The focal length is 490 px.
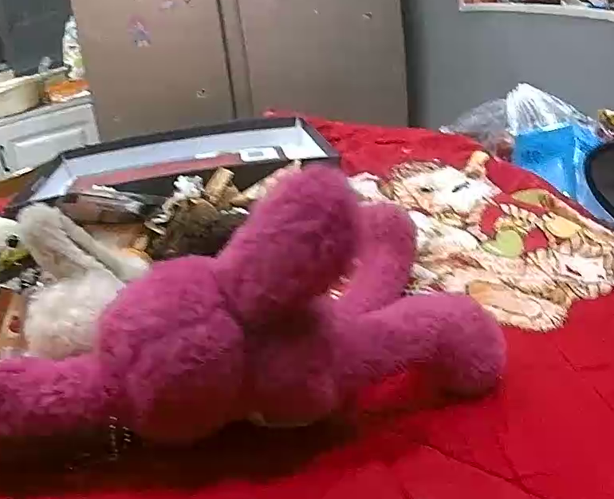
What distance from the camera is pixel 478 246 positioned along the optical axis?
1.158 ft

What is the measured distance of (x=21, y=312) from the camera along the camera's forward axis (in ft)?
0.772

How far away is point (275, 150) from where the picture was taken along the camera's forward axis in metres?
0.587

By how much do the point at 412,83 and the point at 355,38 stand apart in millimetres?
252

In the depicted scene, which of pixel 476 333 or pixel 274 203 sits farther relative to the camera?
pixel 476 333

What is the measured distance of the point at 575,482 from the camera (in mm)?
168

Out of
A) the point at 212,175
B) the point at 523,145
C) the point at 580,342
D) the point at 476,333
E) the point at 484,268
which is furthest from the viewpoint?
the point at 523,145

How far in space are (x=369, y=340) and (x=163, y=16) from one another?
1270mm

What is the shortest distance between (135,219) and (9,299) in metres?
0.123

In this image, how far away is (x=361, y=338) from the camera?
0.183 metres

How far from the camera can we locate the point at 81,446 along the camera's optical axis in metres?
0.180

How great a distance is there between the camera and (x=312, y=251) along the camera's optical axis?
0.141m

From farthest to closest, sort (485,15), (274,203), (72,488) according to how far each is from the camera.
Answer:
(485,15) > (72,488) > (274,203)

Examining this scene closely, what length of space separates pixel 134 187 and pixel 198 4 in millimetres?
994

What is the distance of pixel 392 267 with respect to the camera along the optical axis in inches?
10.85

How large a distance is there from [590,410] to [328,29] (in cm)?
126.2

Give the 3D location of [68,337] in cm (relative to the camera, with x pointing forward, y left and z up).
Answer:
(20.3, 10.8, -3.8)

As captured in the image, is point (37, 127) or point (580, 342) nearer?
point (580, 342)

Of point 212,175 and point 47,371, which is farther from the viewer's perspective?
point 212,175

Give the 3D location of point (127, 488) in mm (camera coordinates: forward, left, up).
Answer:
(166, 69, -92)

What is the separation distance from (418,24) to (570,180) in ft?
3.604

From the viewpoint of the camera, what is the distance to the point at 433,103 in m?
1.370

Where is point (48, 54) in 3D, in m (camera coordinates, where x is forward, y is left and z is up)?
(1.864, 1.068, 0.939)
